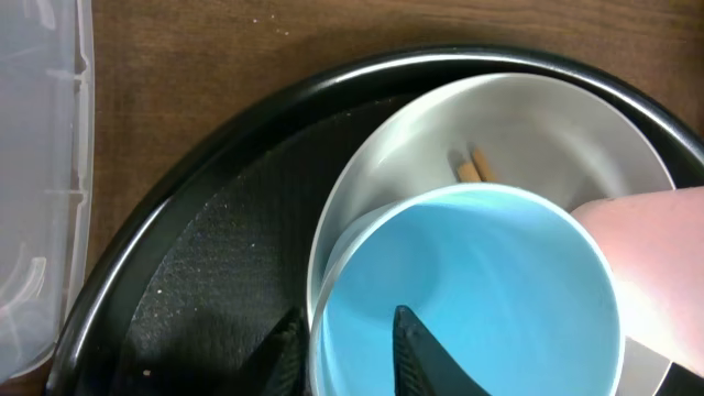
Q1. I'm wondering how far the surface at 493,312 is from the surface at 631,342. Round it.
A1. about 11 cm

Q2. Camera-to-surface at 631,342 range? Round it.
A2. about 18 cm

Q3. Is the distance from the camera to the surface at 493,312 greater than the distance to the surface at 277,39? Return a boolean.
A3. false

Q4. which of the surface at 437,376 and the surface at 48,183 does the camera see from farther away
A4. the surface at 48,183

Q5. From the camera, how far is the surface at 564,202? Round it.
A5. about 18 cm

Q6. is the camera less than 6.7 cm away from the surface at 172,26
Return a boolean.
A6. false

